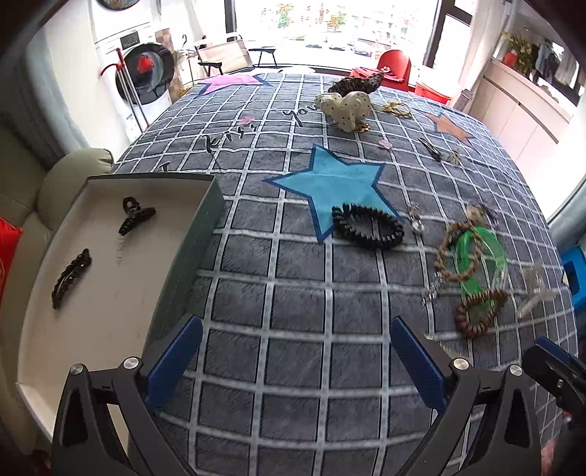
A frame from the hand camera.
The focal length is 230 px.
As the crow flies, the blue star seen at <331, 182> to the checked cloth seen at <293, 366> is 0.170 m.
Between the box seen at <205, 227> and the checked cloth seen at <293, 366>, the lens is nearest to the checked cloth.
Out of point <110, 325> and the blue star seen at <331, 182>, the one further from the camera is the blue star seen at <331, 182>.
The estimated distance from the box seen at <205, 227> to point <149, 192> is 0.087 m.
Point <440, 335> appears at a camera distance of 0.143 m.
